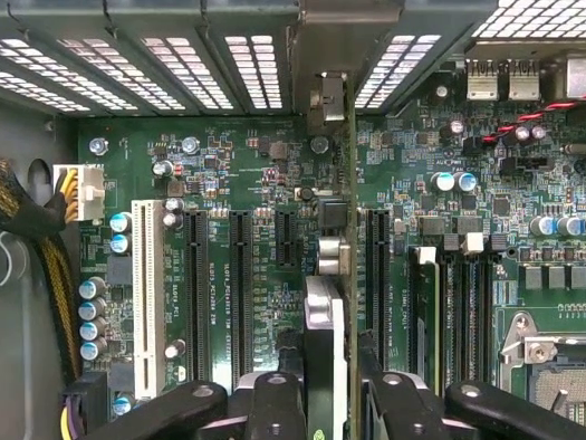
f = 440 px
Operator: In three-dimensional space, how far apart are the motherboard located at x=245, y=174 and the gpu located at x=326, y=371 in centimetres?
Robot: 10.1 centimetres
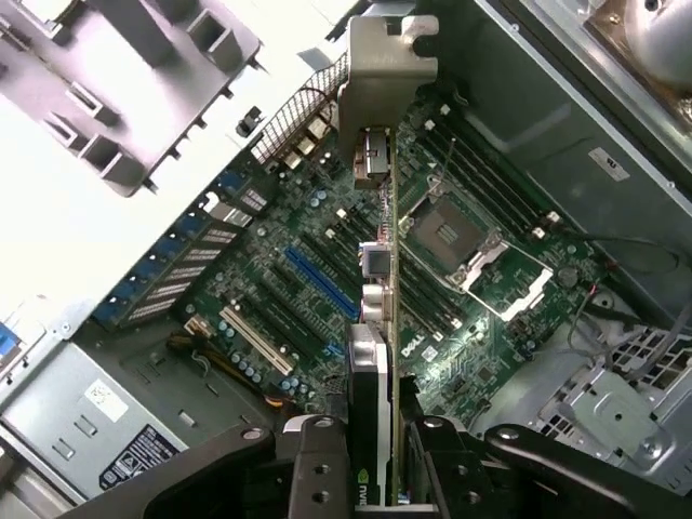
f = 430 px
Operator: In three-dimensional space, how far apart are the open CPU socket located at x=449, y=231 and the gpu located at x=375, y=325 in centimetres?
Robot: 28.1 centimetres
